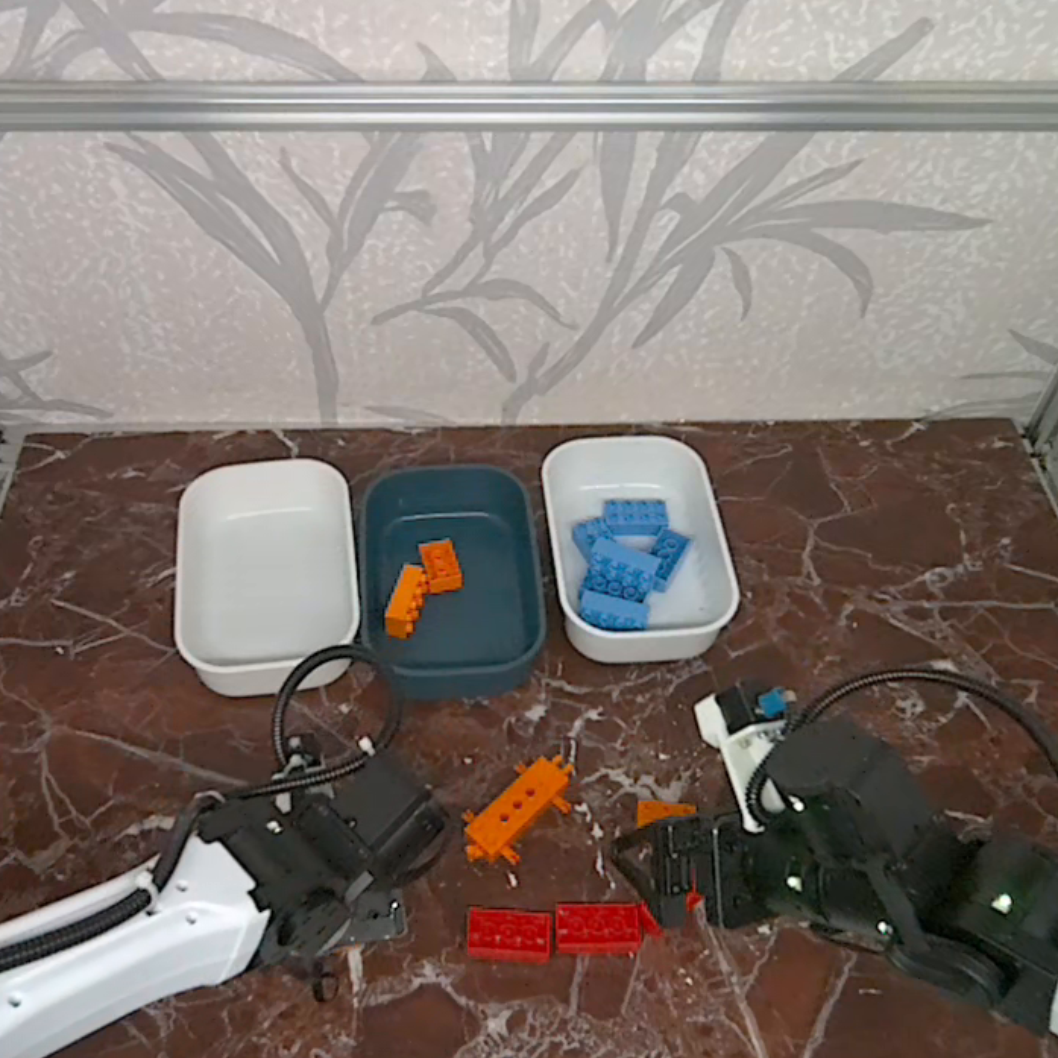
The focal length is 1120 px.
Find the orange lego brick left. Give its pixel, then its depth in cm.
(406, 600), 105.1 cm
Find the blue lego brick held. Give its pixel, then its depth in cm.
(638, 518), 113.1 cm
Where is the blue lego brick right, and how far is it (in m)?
(597, 542), 1.081 m
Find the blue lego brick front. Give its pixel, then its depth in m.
(667, 545), 1.104 m
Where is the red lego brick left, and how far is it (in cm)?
(495, 935), 86.8 cm
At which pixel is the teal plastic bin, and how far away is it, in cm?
(468, 642), 107.6 cm
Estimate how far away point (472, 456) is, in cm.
121.1
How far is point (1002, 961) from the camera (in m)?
0.533
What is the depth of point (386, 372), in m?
1.217
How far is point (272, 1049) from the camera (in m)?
0.829
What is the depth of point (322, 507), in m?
1.123
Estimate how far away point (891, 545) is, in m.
1.132
